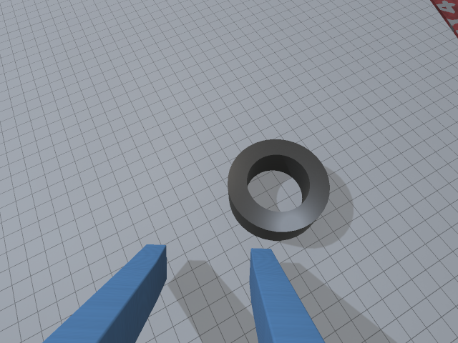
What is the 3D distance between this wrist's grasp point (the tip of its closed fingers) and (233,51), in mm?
159

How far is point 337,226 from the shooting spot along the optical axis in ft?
0.487

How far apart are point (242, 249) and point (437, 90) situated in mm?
172

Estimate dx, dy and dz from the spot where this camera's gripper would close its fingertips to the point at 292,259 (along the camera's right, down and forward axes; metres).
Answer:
(0.042, 0.002, 0.013)

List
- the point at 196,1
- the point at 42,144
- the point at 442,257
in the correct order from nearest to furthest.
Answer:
1. the point at 442,257
2. the point at 42,144
3. the point at 196,1

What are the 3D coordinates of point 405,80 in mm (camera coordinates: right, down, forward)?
(124, -64, 193)

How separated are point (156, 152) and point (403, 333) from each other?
0.520 feet

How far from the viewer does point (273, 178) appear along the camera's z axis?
0.532 ft

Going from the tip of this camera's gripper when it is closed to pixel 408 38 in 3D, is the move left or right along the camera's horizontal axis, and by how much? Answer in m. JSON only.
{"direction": "right", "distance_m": 0.148}

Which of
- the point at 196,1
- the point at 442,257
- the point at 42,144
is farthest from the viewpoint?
the point at 196,1

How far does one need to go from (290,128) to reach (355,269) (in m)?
0.090

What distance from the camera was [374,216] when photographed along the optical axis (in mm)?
150

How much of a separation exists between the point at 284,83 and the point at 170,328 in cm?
16.6

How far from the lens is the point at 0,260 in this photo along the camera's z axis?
146mm

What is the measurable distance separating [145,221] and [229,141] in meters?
0.070

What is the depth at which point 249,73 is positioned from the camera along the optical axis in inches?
7.88

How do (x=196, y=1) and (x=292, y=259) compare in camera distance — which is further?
(x=196, y=1)

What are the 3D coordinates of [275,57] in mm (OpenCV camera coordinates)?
(35, -86, 207)

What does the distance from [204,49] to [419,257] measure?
194 millimetres

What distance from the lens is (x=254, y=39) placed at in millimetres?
216

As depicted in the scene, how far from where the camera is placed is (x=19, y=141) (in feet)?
0.589

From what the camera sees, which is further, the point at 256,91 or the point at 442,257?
the point at 256,91

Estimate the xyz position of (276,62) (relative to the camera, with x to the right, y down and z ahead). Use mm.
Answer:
(35, -81, 204)

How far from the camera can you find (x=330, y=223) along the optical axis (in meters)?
0.149

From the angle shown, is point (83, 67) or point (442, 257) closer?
point (442, 257)

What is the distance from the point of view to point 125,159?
17.1 centimetres
